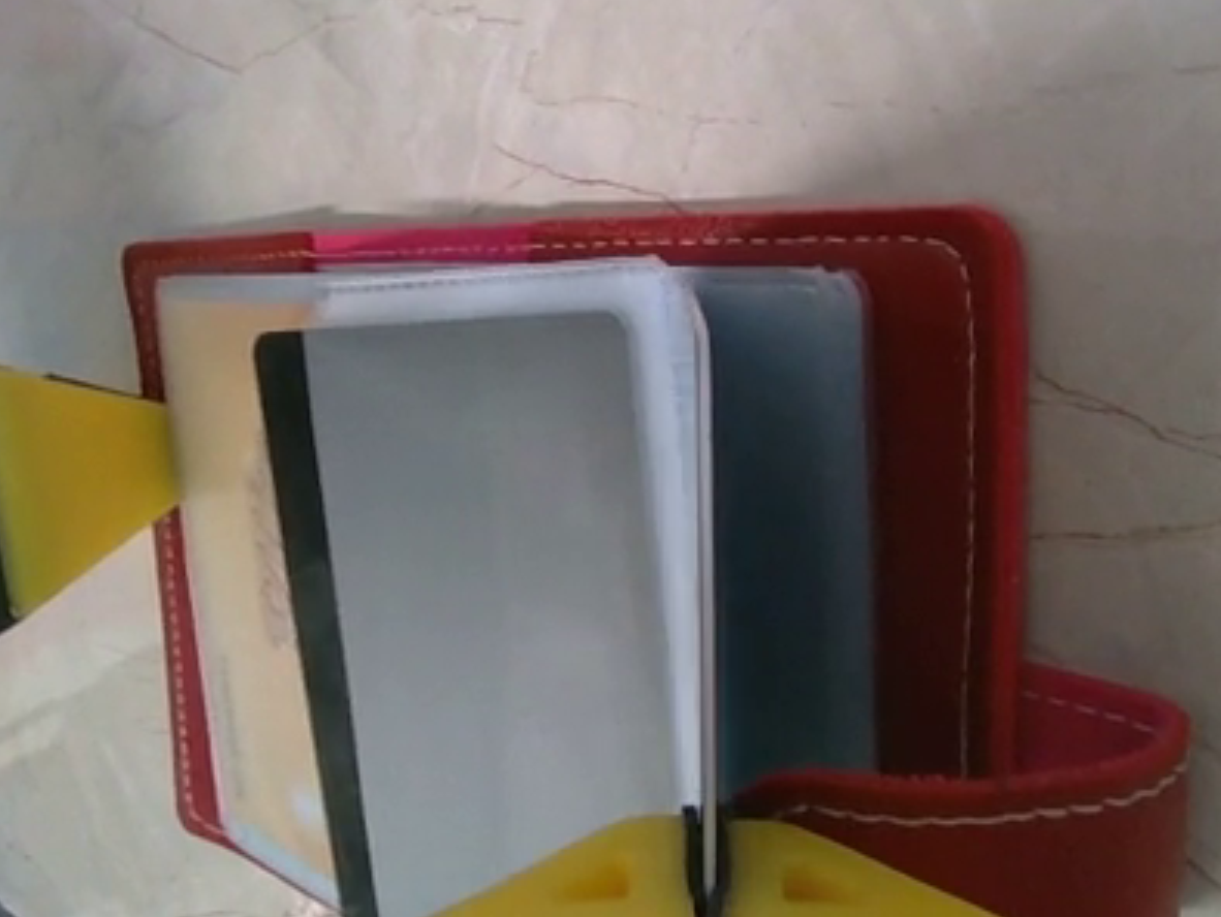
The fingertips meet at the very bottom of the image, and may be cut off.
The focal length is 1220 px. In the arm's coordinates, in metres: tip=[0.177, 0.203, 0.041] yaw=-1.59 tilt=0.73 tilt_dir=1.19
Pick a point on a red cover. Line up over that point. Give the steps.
Red cover: at (1033, 797)
Where the gripper would land: (913, 747)
Gap right in the image ≈ 0.019 m
Gap up in the image ≈ 0.008 m (measured parallel to the ground, though from here the point appears below the landing spot)
Image right, in the arm's axes = (cos(yaw), sin(yaw)) = (cos(-1.59), sin(-1.59)) = (-0.019, -1.000)
Image up, in the arm's axes = (-sin(yaw), cos(yaw)) = (1.000, -0.019)
Move = gap right × image right + gap up × image up = 0.019 × (-0.019, -1.000) + 0.008 × (1.000, -0.019) = (0.008, -0.019) m
New position = tip + move = (0.177, 0.203) + (0.008, -0.019) = (0.185, 0.184) m
Length of the move = √(0.008² + (-0.019)²) = 0.021 m
Lined up to begin with (within 0.02 m)? 0.021 ≥ 0.02, so no
